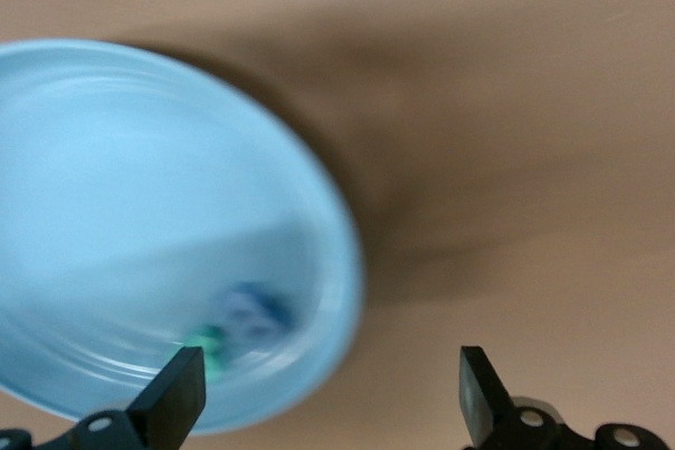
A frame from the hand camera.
In the photo, the blue plate near (x=113, y=200) is found to the left of the gripper.
From the wrist cam's viewpoint, getting the tool on the blue plate near (x=113, y=200) means going up.
The approach depth from the fingertips to the blue plate near (x=113, y=200) is about 3 cm.
